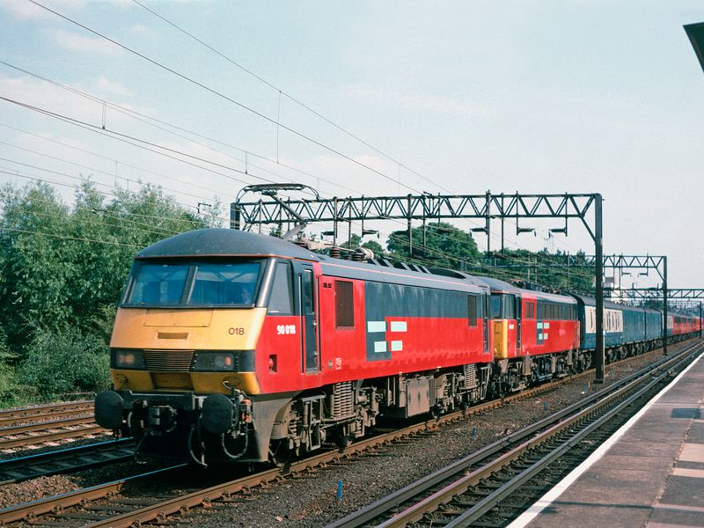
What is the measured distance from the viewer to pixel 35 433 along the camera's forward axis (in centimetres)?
1719

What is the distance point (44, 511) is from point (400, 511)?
14.9 ft

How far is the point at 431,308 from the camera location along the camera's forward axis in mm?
18617

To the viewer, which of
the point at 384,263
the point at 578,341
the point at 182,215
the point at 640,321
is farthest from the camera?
the point at 640,321

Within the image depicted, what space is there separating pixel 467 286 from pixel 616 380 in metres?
16.0

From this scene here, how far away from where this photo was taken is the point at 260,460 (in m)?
11.3

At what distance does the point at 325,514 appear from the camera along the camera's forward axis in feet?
34.6

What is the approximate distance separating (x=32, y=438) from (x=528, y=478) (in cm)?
969

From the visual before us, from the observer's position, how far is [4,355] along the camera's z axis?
3049 centimetres

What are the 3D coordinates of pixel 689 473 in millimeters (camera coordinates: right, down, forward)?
(5019, 3108, 11684)

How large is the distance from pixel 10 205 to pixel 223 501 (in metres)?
33.4

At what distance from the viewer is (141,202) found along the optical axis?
45071 millimetres

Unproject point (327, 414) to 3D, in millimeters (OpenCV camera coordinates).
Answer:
(-421, 2628, 13765)

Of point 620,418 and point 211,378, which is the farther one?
point 620,418

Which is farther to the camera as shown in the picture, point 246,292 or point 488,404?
point 488,404

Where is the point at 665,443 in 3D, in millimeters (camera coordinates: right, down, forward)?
(5758, 3303, 14424)

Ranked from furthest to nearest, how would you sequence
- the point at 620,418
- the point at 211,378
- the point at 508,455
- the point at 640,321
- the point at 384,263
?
1. the point at 640,321
2. the point at 620,418
3. the point at 384,263
4. the point at 508,455
5. the point at 211,378

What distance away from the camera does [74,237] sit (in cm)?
4010

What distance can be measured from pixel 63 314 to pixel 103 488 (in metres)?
29.8

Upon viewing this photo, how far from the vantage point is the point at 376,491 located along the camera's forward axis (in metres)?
11.8

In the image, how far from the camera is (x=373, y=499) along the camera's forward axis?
11255 mm

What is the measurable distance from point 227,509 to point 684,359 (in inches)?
1843

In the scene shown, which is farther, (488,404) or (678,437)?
(488,404)
